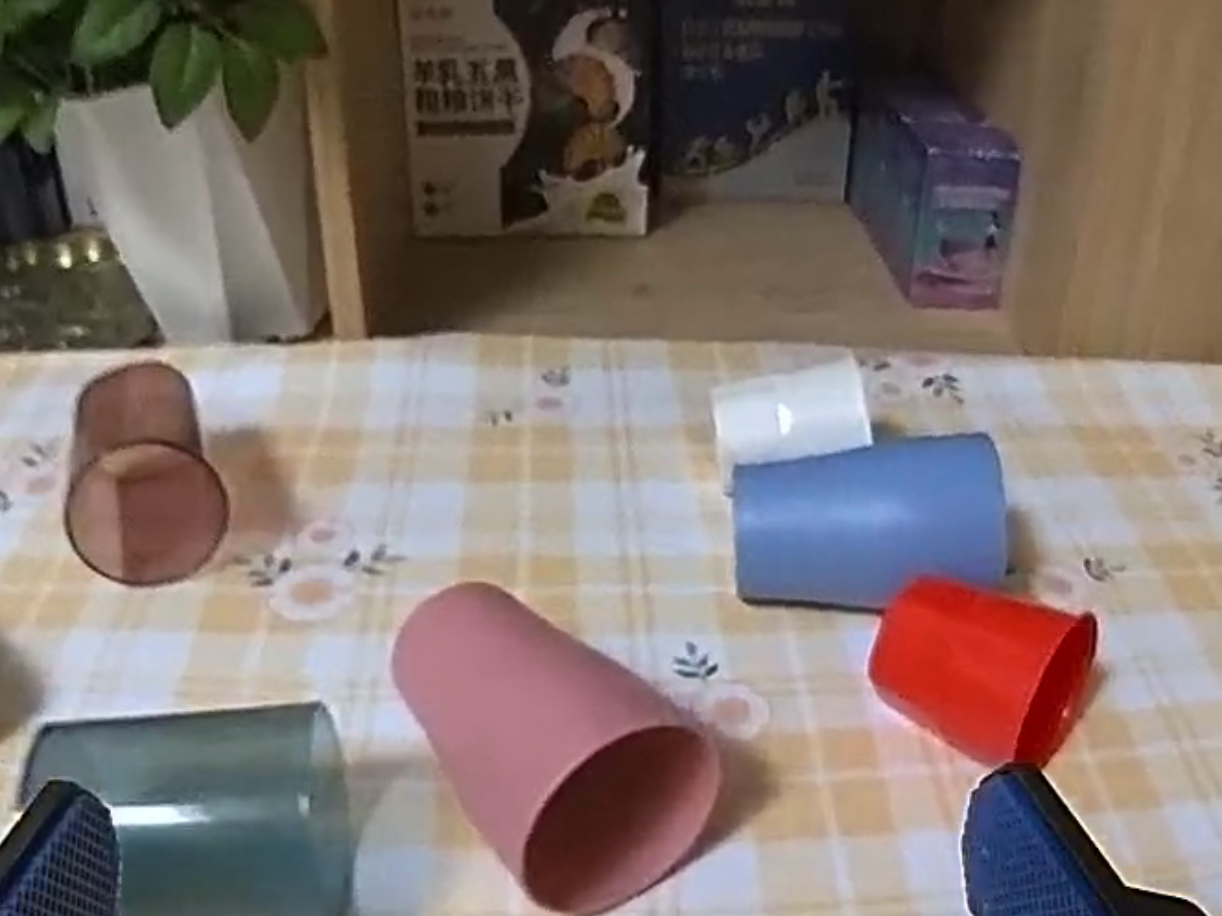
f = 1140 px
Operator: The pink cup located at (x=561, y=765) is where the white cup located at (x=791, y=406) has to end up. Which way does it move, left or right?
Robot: left
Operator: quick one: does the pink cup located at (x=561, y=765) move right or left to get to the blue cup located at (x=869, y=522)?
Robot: right
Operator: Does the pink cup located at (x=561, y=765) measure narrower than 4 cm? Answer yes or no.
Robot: no
